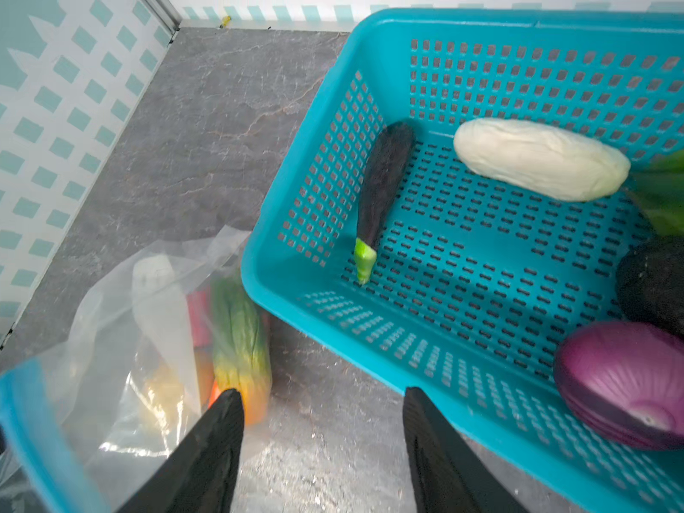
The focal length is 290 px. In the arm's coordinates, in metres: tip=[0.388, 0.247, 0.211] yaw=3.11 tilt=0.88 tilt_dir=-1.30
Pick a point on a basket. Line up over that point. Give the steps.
Basket: pixel (496, 27)
Where the gripper would land: (390, 377)
Gap right in the image ~ 0.112 m
Gap up in the image ~ 0.234 m
Image right, in the arm's axes = (cos(yaw), sin(yaw)) = (cos(3.11), sin(3.11)) = (-1.000, 0.032)
Image up, in the arm's axes = (-sin(yaw), cos(yaw)) = (-0.032, -1.000)
Move = gap right * image right + gap up * image up = 0.112 * (-1.000, 0.032) + 0.234 * (-0.032, -1.000) = (-0.119, -0.230) m
New position = tip + move = (0.388, 0.247) + (-0.119, -0.230) = (0.269, 0.017) m
Distance to move = sqrt((-0.119)**2 + (-0.230)**2) = 0.259 m
Lined up to begin with (within 0.02 m)? 0.259 >= 0.02, so no
